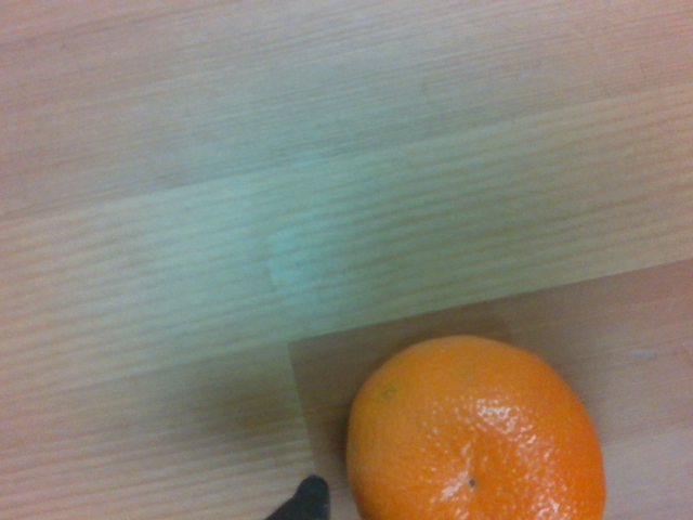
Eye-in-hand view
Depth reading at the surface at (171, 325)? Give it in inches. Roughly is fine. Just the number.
7
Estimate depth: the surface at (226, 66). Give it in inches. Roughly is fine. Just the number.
7
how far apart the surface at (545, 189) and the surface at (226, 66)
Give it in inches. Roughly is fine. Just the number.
3
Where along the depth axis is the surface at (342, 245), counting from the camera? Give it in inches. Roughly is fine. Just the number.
7
